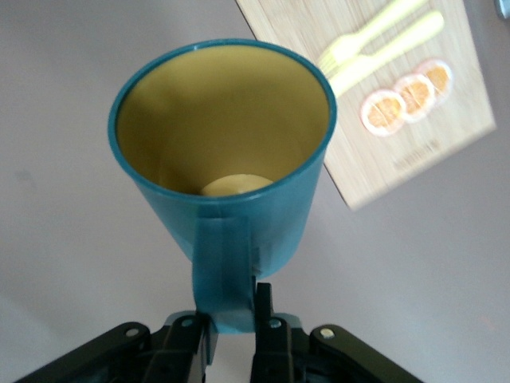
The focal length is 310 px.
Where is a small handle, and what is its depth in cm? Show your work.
Pixel: (221, 250)
Edges: (192, 276), (251, 274)
Size in the image = sqrt((251 - 192)^2 + (276 - 274)^2) = 59 px
Actual size ≈ 2.0 cm
Distance from the camera = focal length * actual size / size in the image = 310 * 2.0 / 59 = 10.5 cm
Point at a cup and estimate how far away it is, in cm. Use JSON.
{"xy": [221, 125], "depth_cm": 16.4}
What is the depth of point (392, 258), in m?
0.54
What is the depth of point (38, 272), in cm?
47.3
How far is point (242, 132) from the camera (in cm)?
16.8
